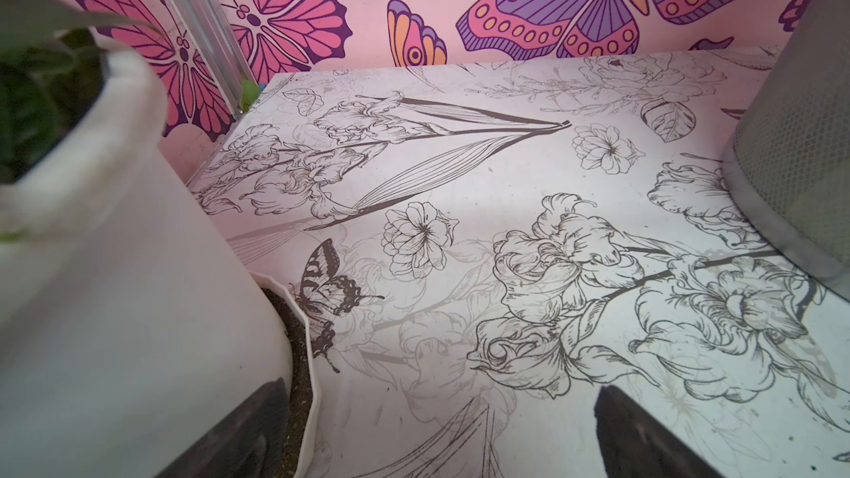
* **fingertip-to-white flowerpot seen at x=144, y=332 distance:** 3.2 inches
